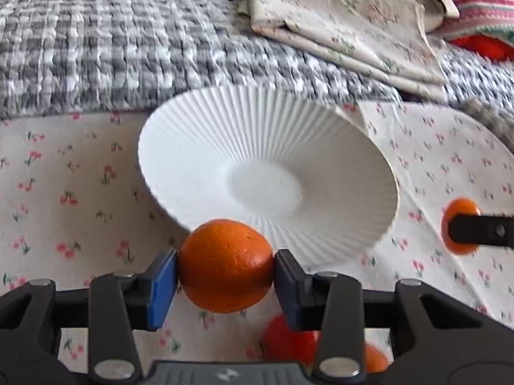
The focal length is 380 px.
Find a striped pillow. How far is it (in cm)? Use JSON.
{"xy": [495, 6], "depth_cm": 55.2}
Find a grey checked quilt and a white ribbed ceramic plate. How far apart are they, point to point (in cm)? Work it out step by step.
Grey checked quilt: at (27, 39), depth ≈ 35.6 cm
White ribbed ceramic plate: at (267, 159), depth ≈ 35.4 cm
Difference across the image ≈ 28.4 cm
Depth difference = 35.6 - 35.4 = 0.2 cm
Distance = sqrt(difference across the image^2 + depth difference^2) = sqrt(28.4^2 + 0.2^2) = 28.4 cm
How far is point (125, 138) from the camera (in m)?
0.35
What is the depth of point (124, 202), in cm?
29.2
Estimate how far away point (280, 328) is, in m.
0.21
